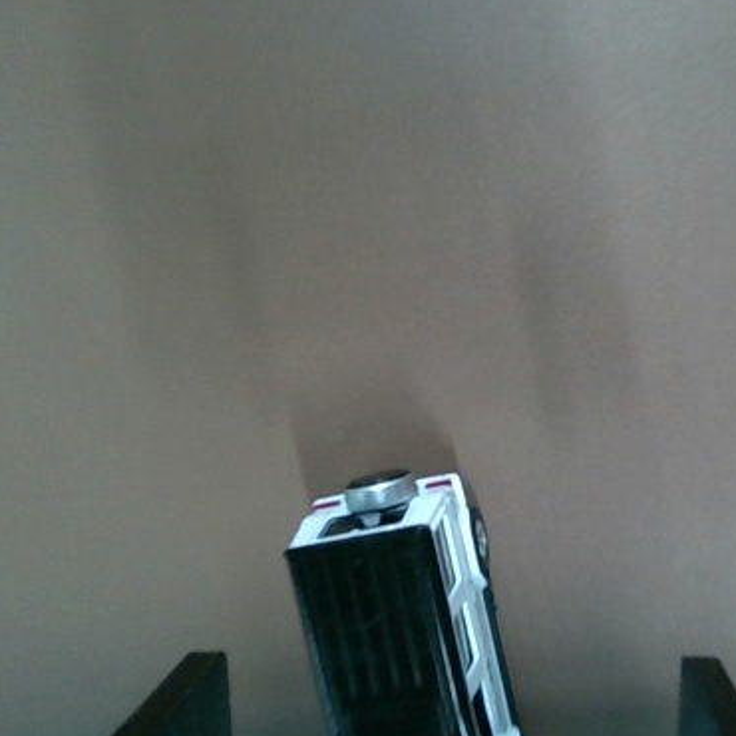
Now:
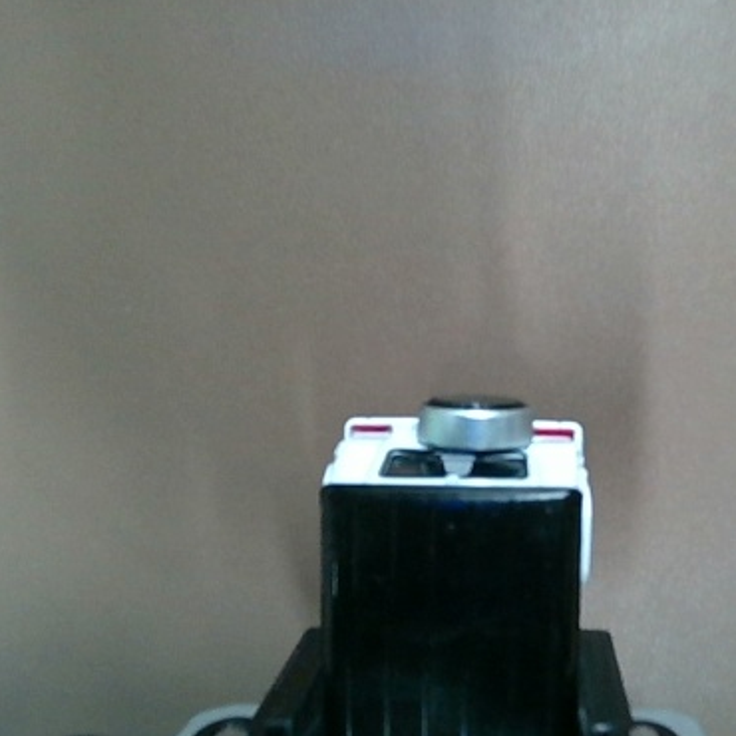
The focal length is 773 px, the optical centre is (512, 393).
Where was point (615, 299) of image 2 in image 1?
[532, 361]
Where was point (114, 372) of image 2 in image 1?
[206, 450]
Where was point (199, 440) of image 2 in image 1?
[266, 489]
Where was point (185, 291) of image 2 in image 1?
[246, 391]
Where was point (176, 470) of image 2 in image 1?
[253, 510]
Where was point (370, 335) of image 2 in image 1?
[370, 405]
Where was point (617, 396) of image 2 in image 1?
[542, 428]
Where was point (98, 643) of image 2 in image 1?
[216, 631]
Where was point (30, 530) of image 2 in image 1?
[165, 560]
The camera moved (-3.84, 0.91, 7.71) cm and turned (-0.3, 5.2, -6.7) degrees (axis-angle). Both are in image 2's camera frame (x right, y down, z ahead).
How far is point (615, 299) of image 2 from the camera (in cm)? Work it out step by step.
Match in image 1: (532, 361)
Lens distortion: small
With the camera's turn undone = (532, 361) rotated by (0.3, -5.2, 6.7) degrees = (466, 355)
Parallax in x = 466 - 615 = -149 px
Pixels from centre = 466 - 512 = -46 px
Depth = (focal length * move right - pixels from centre * move ahead) / parallax = (773 * (-3.84) - (-46) * 7.71) / (-149) = (-2968.32 - (-354.66)) / (-149) = -2613.66 / (-149) = 17.5 cm
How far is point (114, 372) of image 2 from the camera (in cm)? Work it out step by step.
Match in image 1: (206, 450)
Lens distortion: small
With the camera's turn undone = (206, 450) rotated by (0.3, -5.2, 6.7) degrees = (117, 406)
Parallax in y = 406 - 372 = 34 px
Pixels from centre = 406 - 393 = 13 px
Depth = (focal length * move down - pixels from centre * move ahead) / parallax = (773 * 0.91 - 13 * 7.71) / 34 = (703.43 - 100.23) / 34 = 603.2 / 34 = 17.7 cm
